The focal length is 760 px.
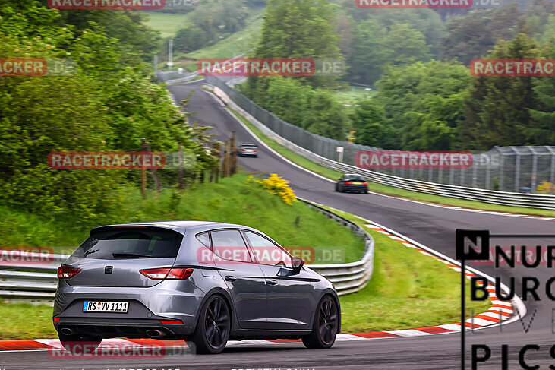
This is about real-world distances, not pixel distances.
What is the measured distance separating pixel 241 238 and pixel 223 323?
3.70ft

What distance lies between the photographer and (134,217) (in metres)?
17.2

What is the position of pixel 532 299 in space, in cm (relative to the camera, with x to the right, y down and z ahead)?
(617, 277, 1845)

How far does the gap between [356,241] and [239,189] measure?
14.2 ft

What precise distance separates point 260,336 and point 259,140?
64.3 metres

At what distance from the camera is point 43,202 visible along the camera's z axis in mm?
15629

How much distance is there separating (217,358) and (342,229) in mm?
19256

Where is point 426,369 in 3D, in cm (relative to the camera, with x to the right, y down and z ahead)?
(143, 177, 732)

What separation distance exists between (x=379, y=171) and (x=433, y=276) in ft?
107

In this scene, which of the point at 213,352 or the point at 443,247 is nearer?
the point at 213,352

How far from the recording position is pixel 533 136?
63.5 meters

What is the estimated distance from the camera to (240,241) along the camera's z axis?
28.8ft

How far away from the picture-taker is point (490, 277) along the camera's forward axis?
22125 millimetres

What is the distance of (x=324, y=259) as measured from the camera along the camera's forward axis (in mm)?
21198

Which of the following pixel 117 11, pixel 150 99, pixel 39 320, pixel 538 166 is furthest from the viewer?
pixel 538 166

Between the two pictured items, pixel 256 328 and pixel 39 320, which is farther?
pixel 39 320

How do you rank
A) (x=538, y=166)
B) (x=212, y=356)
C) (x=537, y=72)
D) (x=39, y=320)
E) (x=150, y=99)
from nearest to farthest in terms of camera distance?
(x=212, y=356) < (x=39, y=320) < (x=150, y=99) < (x=538, y=166) < (x=537, y=72)

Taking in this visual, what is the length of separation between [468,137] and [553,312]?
188 feet

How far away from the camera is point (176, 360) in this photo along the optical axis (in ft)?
23.9

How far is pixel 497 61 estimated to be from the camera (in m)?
69.8

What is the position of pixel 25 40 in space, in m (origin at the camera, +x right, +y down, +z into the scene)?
(-5.85, -3.35, 17.58)

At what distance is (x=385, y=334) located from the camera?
1216 cm

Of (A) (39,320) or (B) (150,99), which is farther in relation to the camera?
(B) (150,99)
